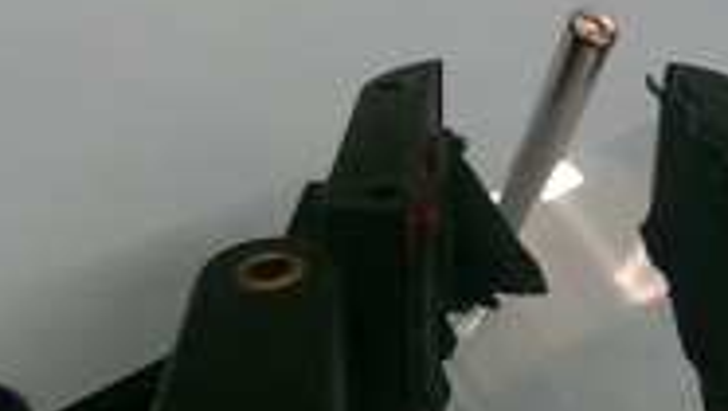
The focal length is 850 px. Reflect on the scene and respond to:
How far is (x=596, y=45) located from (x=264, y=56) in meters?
0.105

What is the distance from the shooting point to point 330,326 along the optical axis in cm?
6.7

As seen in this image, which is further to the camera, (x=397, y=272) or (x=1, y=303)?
(x=1, y=303)

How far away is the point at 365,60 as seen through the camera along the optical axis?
0.180 m

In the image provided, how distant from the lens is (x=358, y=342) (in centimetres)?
8.1

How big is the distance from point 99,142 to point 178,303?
0.036 meters

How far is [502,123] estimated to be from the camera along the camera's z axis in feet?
0.577

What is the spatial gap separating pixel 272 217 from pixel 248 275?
0.278 feet

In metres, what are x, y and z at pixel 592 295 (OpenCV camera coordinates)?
(0.043, 0.017, 0.157)

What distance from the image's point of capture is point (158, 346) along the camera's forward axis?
0.144 m

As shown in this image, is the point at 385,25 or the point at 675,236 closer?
the point at 675,236

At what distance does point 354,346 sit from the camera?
7.9 cm

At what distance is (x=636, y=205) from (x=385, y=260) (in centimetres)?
10.6

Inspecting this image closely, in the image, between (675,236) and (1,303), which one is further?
(1,303)

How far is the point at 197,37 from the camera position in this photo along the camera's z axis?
0.179 meters

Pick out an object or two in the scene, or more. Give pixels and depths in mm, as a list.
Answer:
- slim shiny metal pin (565,99): 94 mm

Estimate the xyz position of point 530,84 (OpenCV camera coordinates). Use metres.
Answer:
(0.037, -0.027, 0.183)

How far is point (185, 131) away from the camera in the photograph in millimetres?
166
